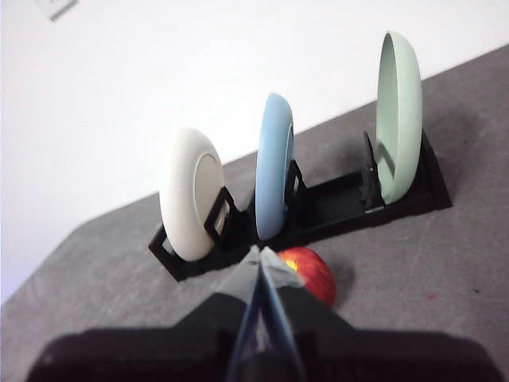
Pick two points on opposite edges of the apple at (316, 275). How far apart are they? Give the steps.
True size ≈ 6.4 cm
Opposite edges: (292, 248), (335, 297)
Size in pixels = sqrt((335 - 292)^2 + (297 - 248)^2) = 65 px
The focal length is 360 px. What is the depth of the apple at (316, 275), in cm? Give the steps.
Distance from the camera = focal length * true size / size in pixels = 360 * 6.4 / 65 = 35.4 cm
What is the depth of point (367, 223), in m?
0.443
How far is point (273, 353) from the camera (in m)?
0.096
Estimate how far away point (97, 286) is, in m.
0.685
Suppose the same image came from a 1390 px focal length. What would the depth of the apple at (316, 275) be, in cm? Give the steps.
Distance from the camera = focal length * true size / size in pixels = 1390 * 6.4 / 65 = 136.9 cm
